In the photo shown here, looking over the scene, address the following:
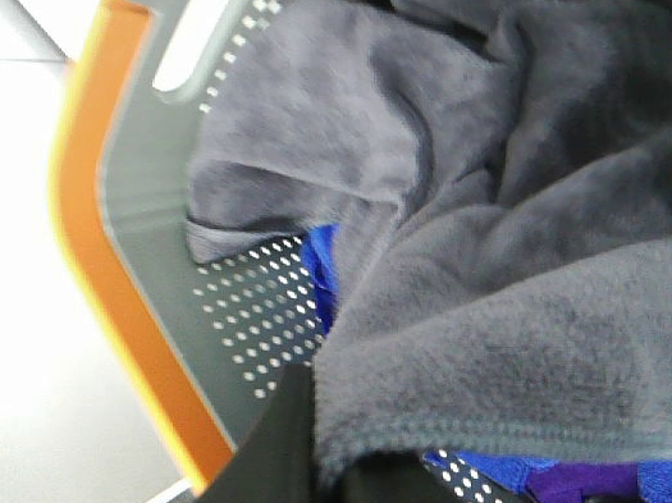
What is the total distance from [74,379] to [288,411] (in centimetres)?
31.0

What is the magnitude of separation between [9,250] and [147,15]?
8.41 inches

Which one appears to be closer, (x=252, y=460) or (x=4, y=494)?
(x=252, y=460)

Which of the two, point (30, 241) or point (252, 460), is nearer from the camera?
point (252, 460)

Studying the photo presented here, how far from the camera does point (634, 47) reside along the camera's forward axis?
0.805 ft

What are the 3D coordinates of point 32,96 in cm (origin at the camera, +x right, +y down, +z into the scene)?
(-24.8, -12.7, 51.1)

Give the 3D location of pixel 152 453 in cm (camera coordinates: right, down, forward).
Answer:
(-10.7, 11.8, 36.8)

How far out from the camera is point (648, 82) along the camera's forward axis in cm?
24.8

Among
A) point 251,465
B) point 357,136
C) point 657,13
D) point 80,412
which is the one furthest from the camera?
point 80,412

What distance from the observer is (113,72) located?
0.869ft

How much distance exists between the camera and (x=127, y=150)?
0.299 m

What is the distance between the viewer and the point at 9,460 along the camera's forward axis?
0.319 meters

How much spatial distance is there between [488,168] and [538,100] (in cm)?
3.3

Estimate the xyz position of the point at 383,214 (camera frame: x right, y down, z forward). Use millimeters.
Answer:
(23, -18, 301)

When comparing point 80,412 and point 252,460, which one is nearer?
point 252,460

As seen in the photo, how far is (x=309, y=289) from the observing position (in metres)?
0.391

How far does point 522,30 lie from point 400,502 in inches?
9.04

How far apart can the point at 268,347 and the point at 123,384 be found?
104 millimetres

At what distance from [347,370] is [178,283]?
24.3cm

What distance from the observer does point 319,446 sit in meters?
0.087

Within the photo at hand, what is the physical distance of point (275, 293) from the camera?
0.373m

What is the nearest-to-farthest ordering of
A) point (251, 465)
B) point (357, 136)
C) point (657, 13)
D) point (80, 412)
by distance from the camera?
1. point (251, 465)
2. point (657, 13)
3. point (357, 136)
4. point (80, 412)

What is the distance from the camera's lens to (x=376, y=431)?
0.089 m
